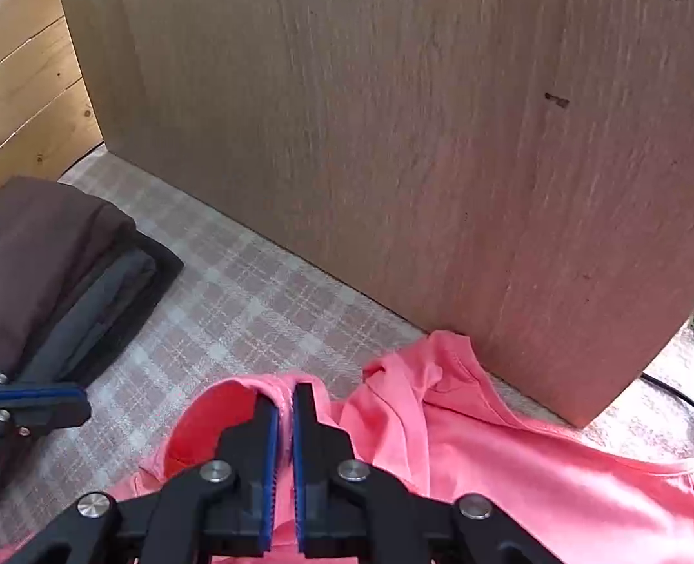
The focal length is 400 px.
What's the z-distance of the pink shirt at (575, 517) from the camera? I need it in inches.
6.2
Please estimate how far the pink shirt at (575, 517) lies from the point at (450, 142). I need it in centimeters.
19.6
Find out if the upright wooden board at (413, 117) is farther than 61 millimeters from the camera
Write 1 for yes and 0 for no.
1
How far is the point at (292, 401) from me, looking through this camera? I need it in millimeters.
110
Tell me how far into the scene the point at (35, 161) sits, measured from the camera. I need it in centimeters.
37.4
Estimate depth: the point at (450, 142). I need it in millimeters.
147
